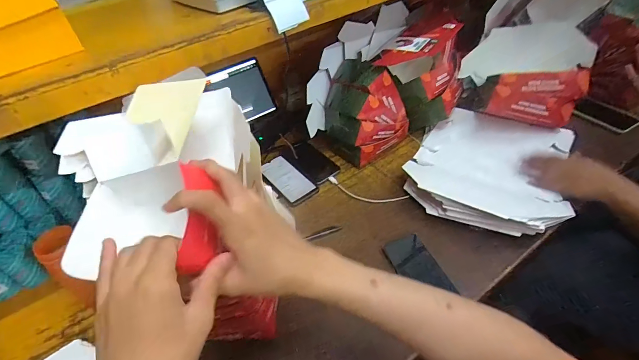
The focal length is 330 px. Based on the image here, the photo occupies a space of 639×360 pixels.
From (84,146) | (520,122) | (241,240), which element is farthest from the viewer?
(520,122)

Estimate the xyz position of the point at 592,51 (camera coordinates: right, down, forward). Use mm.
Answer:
(631, -297, 754)

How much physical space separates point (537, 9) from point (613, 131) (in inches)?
14.44

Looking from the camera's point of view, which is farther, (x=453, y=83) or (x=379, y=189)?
(x=453, y=83)

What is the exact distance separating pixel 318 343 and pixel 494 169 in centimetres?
54.5

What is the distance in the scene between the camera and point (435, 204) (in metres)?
0.65

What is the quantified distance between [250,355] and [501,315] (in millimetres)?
386

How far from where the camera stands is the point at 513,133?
756 mm

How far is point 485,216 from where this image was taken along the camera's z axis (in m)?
0.61

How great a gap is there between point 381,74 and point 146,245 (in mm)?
588

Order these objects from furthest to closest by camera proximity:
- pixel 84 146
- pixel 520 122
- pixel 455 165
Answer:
pixel 455 165 > pixel 520 122 > pixel 84 146

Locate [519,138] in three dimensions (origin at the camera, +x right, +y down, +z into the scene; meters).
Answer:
(0.462, -0.095, 0.754)

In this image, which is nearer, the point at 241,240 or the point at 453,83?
the point at 241,240

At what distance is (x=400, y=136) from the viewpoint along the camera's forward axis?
837 mm

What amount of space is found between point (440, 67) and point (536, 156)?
312 mm

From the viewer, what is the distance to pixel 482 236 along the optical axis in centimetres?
71.8

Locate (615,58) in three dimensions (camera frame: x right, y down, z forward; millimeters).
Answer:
(768, -314, 847)

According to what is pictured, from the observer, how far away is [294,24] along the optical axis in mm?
496

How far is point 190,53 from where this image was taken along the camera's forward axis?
1.498 feet

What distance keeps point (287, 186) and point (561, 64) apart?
2.479ft

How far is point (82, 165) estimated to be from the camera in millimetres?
412

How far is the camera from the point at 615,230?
62.6cm
